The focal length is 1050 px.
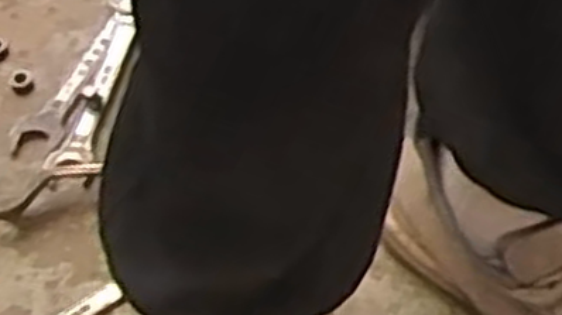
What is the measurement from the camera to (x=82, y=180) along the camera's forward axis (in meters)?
0.81

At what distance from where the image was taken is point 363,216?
53.8 centimetres

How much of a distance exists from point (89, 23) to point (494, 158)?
1.475 feet

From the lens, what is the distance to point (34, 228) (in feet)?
2.59

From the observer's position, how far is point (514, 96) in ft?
1.83

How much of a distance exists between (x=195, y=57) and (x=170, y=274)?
0.13 m

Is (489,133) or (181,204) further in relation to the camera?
(489,133)

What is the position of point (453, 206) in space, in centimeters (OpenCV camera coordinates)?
(10.8, 3.1, 66.0)

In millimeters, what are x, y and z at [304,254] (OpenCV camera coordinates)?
(11, 48, 517)

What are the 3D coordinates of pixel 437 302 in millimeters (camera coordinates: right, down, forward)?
(109, 102, 741)

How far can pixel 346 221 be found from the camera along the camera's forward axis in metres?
0.52

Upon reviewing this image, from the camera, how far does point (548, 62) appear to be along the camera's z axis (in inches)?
20.98

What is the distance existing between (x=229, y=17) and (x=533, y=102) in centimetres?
20.3

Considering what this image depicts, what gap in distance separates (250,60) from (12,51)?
51.6 centimetres

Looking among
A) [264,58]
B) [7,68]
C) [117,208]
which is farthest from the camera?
[7,68]

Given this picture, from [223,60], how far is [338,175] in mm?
93

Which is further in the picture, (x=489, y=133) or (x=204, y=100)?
(x=489, y=133)

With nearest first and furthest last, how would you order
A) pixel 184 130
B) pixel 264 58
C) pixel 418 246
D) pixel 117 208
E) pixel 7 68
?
pixel 264 58 → pixel 184 130 → pixel 117 208 → pixel 418 246 → pixel 7 68

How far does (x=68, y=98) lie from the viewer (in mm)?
859

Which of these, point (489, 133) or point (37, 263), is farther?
point (37, 263)

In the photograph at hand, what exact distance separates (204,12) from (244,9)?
1.8 cm

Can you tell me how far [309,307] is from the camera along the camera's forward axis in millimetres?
545

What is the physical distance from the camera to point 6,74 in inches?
34.84
